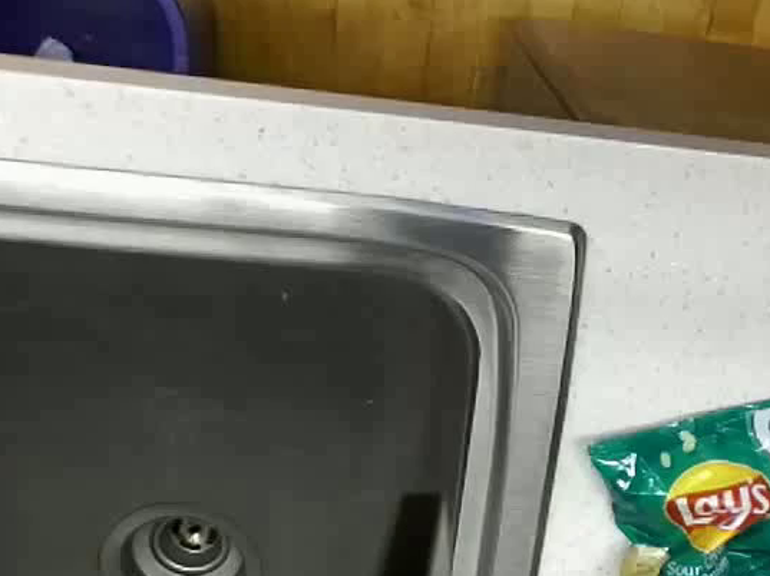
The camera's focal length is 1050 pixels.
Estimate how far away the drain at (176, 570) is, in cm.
73.4
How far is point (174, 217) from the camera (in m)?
0.499
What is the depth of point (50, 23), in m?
1.128
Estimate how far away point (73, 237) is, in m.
0.502
